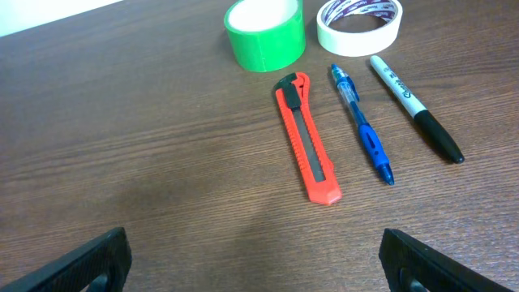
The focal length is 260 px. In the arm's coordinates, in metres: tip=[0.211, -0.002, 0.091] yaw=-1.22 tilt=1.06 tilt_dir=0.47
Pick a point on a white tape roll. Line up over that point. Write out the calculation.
White tape roll: pixel (361, 44)
Going straight down, the gripper lands at: (289, 284)
Error right in the image ≈ 0.093 m
Error up in the image ≈ 0.223 m
Image right, in the arm's axes = (cos(yaw), sin(yaw)) = (cos(-1.22), sin(-1.22)) = (0.344, -0.939)
Image up, in the arm's axes = (-sin(yaw), cos(yaw)) = (0.939, 0.344)
Move = error right * image right + error up * image up = 0.093 * (0.344, -0.939) + 0.223 * (0.939, 0.344) = (0.241, -0.011) m
New position = tip + move = (0.211, -0.002) + (0.241, -0.011) = (0.452, -0.013) m
Length of the move = sqrt(0.241^2 + (-0.011)^2) = 0.241 m
Lined up before moving (within 0.02 m)? 0.241 >= 0.02, so no
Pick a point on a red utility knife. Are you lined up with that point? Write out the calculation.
Red utility knife: pixel (293, 86)
Going straight down, the gripper lands at: (289, 284)
Error right in the image ≈ 0.016 m
Error up in the image ≈ 0.178 m
Image right, in the arm's axes = (cos(yaw), sin(yaw)) = (cos(-1.22), sin(-1.22)) = (0.344, -0.939)
Image up, in the arm's axes = (-sin(yaw), cos(yaw)) = (0.939, 0.344)
Move = error right * image right + error up * image up = 0.016 * (0.344, -0.939) + 0.178 * (0.939, 0.344) = (0.173, 0.046) m
New position = tip + move = (0.211, -0.002) + (0.173, 0.046) = (0.384, 0.044) m
Length of the move = sqrt(0.173^2 + 0.046^2) = 0.179 m
Lined up (within 0.02 m)? 0.179 >= 0.02, so no
